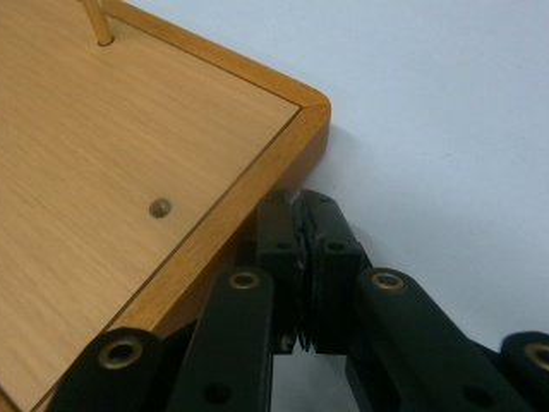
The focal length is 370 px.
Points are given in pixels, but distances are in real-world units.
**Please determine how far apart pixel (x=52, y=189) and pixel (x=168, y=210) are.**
Somewhere around 0.035 m.

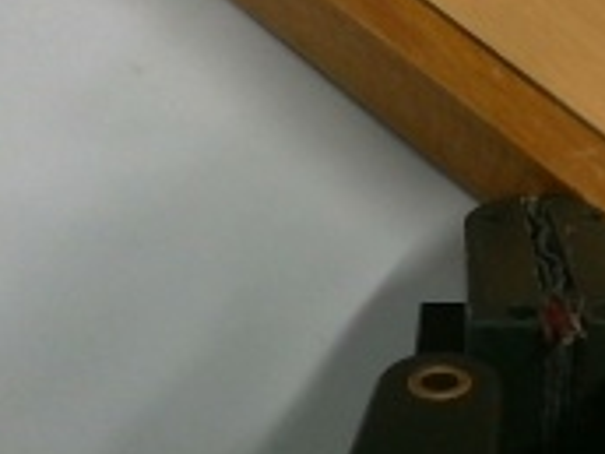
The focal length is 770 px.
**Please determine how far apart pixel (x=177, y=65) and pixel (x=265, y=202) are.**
Somewhere around 0.030 m.

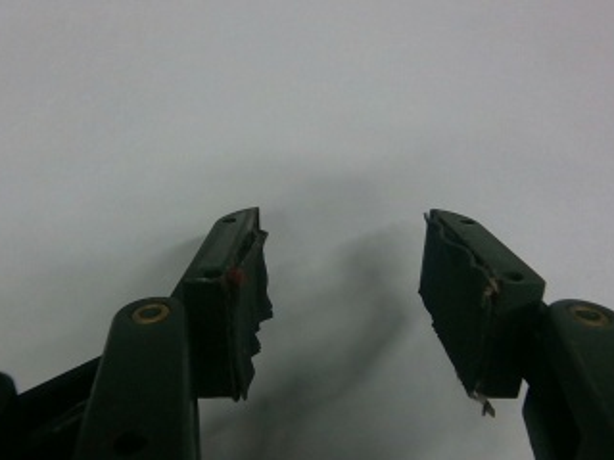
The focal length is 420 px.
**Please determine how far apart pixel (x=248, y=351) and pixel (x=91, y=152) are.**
Somewhere around 0.089 m.

